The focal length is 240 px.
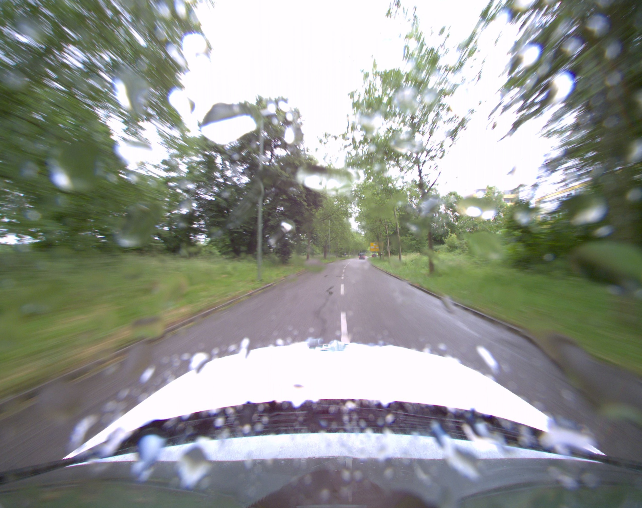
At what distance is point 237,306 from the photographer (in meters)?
7.06

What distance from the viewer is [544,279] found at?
7944mm

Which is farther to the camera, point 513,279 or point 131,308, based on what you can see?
point 513,279

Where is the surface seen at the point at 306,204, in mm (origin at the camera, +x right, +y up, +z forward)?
(-1856, 4548, 23213)

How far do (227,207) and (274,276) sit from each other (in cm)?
1005

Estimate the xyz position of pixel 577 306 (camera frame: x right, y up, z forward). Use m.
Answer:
(5.67, -1.19, 5.41)

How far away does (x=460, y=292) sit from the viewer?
8209 millimetres

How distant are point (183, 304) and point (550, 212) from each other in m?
14.5

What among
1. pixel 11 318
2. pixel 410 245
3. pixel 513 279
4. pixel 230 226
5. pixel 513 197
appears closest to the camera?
pixel 11 318

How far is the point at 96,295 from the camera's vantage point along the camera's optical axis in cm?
636

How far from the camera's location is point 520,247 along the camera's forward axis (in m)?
13.5

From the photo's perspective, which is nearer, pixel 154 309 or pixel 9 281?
pixel 154 309

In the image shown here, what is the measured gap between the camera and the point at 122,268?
9.09m

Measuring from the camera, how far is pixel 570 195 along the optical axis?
1035cm

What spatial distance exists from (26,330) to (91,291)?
2.80 meters

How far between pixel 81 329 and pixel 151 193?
862 centimetres

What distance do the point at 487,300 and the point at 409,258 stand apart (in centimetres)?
2095

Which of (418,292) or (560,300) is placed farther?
(418,292)

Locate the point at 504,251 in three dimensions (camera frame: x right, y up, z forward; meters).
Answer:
(10.00, 0.06, 13.43)

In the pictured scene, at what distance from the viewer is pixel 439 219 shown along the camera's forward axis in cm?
4226

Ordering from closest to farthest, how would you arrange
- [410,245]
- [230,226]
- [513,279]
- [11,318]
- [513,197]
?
[11,318] → [513,279] → [513,197] → [230,226] → [410,245]

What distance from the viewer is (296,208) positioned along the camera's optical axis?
883 inches

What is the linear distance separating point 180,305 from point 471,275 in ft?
39.8
